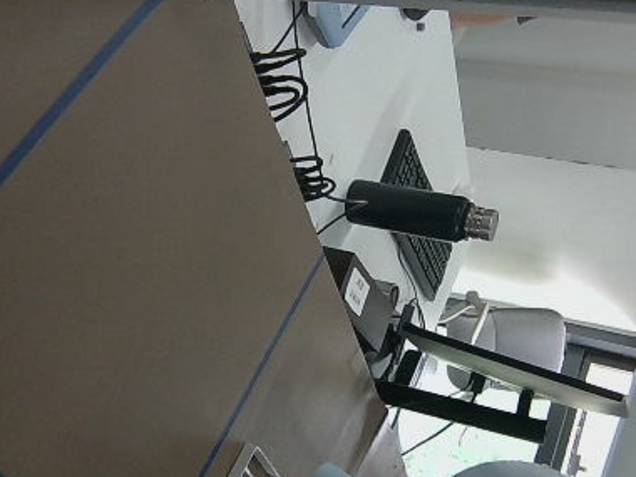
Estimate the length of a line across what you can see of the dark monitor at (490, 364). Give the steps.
Physical size ≈ 33.5 cm
Opposite edges: (405, 336), (627, 411)
Size in the image = √((627 - 405)² + (411 - 336)²) = 234 px
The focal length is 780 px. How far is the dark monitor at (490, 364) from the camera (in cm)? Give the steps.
Depth = focal length × physical size / size in the image = 780 × 33.5 / 234 = 111.7 cm
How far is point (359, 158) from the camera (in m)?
1.20
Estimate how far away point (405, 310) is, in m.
1.39
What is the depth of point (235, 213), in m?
0.72
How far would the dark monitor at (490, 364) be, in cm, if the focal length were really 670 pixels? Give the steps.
Depth = focal length × physical size / size in the image = 670 × 33.5 / 234 = 95.9 cm
